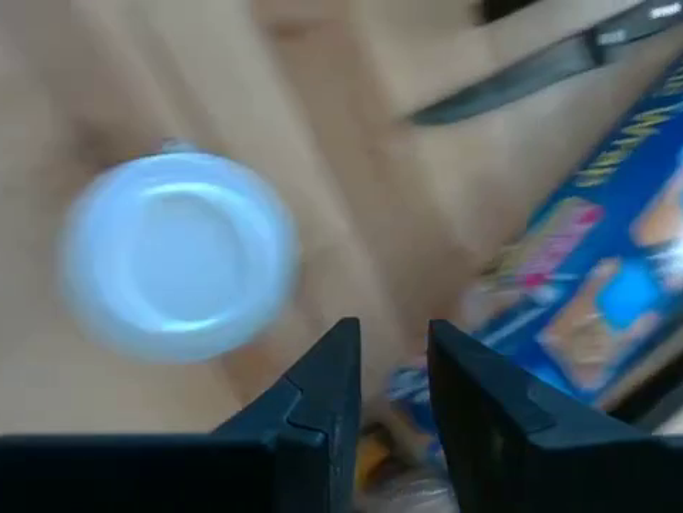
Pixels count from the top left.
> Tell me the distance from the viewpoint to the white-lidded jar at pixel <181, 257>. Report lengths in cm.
19.9 cm
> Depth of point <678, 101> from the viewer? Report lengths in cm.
23.5 cm
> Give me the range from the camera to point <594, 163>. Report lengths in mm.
247 mm
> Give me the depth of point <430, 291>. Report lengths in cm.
24.0 cm
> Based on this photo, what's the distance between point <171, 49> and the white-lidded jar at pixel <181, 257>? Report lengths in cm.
8.4 cm
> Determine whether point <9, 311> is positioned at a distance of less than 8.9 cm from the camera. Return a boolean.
False
